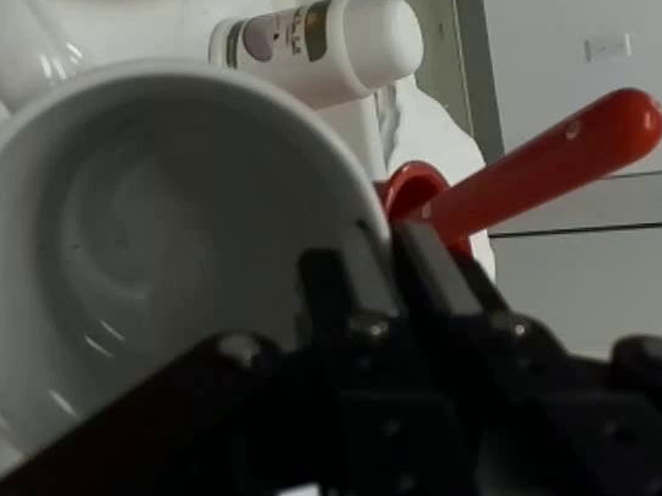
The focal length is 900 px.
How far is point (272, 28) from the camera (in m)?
0.32
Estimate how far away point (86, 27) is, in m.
0.28
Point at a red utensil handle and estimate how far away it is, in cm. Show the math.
Pixel: (602, 140)
Edge pixels: (528, 140), (558, 195)
Apparent size = sqrt((558 - 528)**2 + (195 - 140)**2) = 63 px
True size ~ 1.4 cm
Depth = focal length * true size / apparent size = 900 * 1.4 / 63 = 20.0 cm
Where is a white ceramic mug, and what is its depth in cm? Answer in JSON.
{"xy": [161, 179], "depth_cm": 20.6}
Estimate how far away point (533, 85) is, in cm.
299.9
